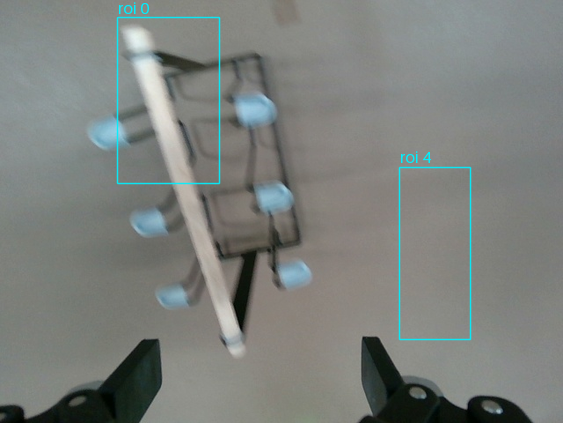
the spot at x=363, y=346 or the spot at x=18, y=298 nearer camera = The spot at x=363, y=346.
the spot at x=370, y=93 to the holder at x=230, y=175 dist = 19 centimeters.
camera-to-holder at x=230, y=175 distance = 41 centimeters.
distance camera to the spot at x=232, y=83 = 38 centimeters.
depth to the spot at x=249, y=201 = 42 centimeters.
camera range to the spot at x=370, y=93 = 38 centimeters.
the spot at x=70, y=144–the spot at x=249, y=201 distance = 22 centimeters.
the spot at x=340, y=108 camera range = 39 centimeters.
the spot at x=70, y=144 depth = 40 centimeters.
